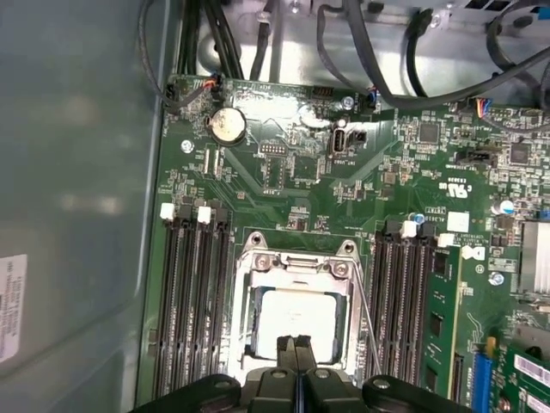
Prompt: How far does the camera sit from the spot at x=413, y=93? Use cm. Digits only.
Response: 22.2

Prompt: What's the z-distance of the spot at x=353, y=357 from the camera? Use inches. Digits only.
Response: 8.0

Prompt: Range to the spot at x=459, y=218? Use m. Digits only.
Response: 0.209

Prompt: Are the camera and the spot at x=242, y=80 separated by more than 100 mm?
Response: yep

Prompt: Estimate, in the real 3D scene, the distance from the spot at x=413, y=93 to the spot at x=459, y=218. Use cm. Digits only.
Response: 8.6

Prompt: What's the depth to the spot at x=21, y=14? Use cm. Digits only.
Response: 9.2

